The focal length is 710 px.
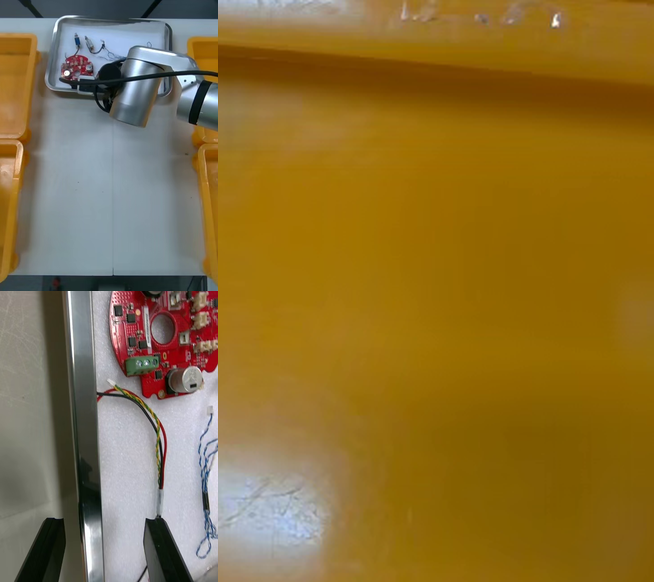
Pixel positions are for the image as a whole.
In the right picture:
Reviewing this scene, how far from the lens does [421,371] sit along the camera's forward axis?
0.764 feet

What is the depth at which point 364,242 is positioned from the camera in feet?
0.71

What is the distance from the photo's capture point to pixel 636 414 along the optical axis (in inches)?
9.60

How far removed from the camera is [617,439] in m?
0.25

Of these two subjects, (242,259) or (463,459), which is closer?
(242,259)

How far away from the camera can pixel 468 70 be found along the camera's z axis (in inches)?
5.81

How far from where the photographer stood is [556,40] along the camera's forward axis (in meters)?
0.14

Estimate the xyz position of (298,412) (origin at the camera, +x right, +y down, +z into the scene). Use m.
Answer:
(-0.047, 0.041, 0.235)

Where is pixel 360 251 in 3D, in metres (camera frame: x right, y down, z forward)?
(-0.024, -0.012, 0.218)

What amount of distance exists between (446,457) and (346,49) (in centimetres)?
15.1

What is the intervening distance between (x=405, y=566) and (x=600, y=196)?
0.491 feet

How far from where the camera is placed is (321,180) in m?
0.21

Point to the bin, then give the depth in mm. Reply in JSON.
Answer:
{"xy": [391, 264], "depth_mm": 219}

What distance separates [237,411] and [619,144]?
0.15 metres

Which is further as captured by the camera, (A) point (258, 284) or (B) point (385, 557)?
(B) point (385, 557)

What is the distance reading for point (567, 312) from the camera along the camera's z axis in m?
0.23

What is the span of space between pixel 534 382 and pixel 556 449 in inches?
1.06

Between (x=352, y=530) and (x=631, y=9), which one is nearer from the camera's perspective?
(x=631, y=9)
